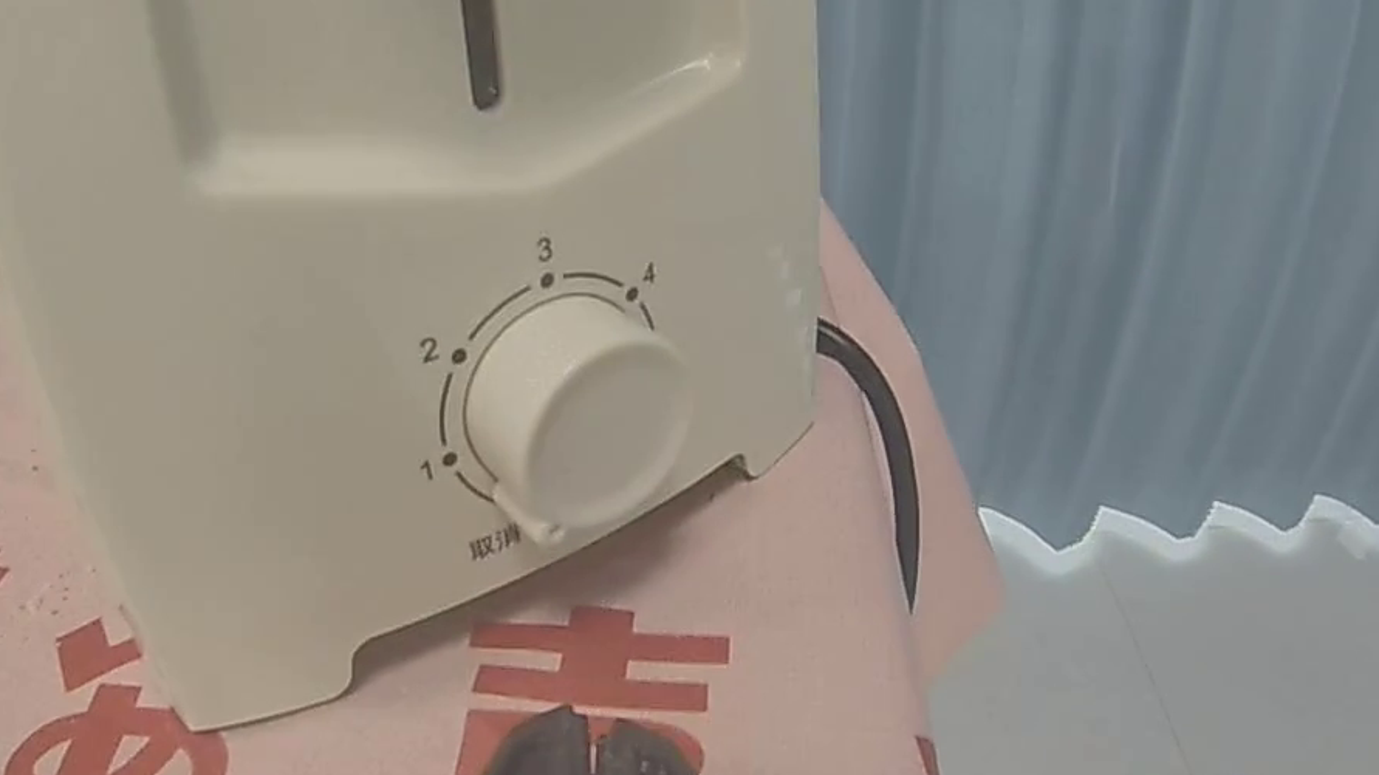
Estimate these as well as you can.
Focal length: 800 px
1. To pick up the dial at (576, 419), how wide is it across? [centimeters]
2.9
